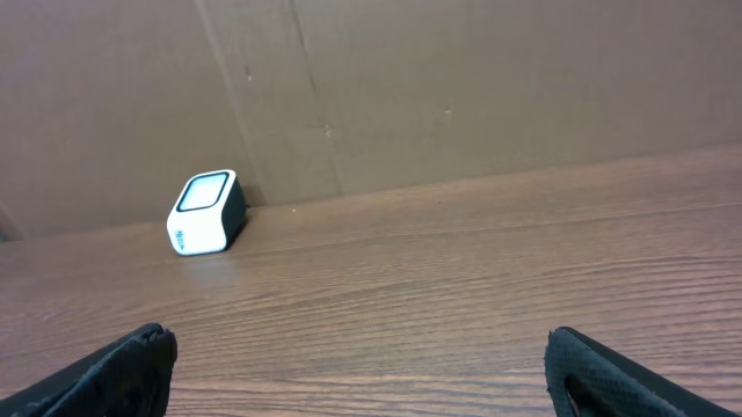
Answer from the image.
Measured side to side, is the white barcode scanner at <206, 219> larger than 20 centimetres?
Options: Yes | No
No
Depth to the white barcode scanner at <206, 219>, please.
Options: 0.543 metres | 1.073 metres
0.543 metres
